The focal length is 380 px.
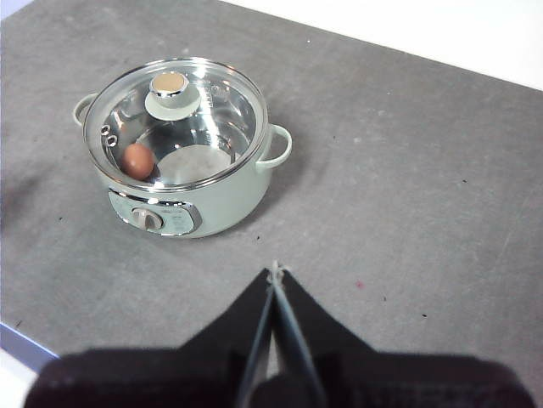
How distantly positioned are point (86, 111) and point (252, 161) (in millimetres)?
245

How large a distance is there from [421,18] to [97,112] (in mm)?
602

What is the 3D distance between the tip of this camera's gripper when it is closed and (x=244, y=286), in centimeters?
39.8

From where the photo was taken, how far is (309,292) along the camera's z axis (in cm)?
51.5

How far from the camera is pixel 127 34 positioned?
80.1 centimetres

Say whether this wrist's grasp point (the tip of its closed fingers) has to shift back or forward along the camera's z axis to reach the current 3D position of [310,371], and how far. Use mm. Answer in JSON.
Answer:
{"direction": "back", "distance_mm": 58}

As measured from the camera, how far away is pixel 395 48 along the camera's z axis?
790 millimetres

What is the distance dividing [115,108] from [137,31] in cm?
37.5

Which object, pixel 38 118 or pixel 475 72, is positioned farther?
pixel 475 72

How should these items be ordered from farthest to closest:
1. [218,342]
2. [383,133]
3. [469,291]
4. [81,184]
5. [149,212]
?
[383,133] > [81,184] > [469,291] > [149,212] > [218,342]

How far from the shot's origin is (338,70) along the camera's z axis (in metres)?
0.751

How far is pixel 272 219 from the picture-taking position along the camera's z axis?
57.3cm

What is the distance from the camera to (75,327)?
487 millimetres

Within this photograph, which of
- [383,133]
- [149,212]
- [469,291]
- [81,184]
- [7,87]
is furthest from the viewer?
[7,87]

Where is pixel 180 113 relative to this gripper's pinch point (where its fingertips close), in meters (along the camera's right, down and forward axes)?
(-0.118, -0.134, 0.330)

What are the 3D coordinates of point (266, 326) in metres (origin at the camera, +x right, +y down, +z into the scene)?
(-0.003, 0.035, 0.108)

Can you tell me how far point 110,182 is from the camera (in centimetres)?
46.0

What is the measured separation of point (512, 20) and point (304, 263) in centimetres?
55.9

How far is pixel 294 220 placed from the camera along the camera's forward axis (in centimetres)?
57.4

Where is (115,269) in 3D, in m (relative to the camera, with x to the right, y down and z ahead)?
(-0.224, 0.091, 0.529)

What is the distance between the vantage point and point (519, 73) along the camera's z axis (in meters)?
0.723

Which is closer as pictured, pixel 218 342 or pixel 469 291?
pixel 218 342

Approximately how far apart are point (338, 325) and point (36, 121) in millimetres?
746

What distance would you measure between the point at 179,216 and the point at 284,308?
1.277 ft

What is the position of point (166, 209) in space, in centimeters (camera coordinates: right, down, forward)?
(-13.4, 0.8, 45.9)

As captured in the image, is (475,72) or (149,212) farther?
(475,72)

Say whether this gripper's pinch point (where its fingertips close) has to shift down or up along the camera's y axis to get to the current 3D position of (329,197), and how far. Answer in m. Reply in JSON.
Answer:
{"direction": "up", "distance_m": 0.034}
